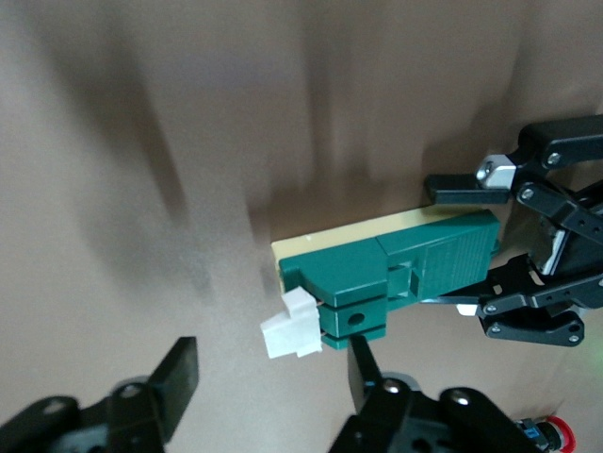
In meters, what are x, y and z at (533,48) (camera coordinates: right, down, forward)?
(0.112, -0.087, 0.176)

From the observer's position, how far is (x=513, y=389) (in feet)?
1.236

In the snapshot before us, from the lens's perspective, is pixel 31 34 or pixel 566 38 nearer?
pixel 31 34

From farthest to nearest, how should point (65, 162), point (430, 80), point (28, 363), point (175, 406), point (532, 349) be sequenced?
point (532, 349), point (28, 363), point (430, 80), point (65, 162), point (175, 406)

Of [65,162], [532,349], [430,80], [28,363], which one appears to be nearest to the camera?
[65,162]

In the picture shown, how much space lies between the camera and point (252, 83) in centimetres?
15.1

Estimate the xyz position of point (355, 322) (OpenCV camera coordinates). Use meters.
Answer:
(0.026, 0.046, 0.180)

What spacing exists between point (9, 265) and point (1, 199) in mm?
34

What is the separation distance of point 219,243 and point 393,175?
98 millimetres

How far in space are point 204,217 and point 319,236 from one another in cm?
6.1

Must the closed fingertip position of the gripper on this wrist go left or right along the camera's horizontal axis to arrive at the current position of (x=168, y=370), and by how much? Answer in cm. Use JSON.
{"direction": "left", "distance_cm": 3.6}

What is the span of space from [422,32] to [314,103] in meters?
0.056

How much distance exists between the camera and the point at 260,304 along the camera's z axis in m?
0.218

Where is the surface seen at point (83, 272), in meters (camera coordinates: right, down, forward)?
(-0.107, 0.021, 0.176)

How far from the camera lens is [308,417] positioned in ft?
0.987

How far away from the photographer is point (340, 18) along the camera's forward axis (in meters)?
0.146

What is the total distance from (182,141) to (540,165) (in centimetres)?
16.9

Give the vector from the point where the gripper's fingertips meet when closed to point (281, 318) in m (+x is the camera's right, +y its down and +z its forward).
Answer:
(0.000, -0.018, 0.004)

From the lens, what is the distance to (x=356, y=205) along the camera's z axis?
0.198 m

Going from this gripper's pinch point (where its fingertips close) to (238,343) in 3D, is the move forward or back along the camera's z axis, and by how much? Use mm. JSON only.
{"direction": "forward", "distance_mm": 67}

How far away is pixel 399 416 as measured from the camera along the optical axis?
0.097 meters

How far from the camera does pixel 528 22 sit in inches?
6.62

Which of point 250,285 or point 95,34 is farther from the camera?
point 250,285

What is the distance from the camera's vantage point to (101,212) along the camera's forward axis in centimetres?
16.3

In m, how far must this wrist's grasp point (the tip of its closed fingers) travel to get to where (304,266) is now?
0.045

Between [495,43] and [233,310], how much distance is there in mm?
194

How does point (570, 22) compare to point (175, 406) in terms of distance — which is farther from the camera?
point (570, 22)
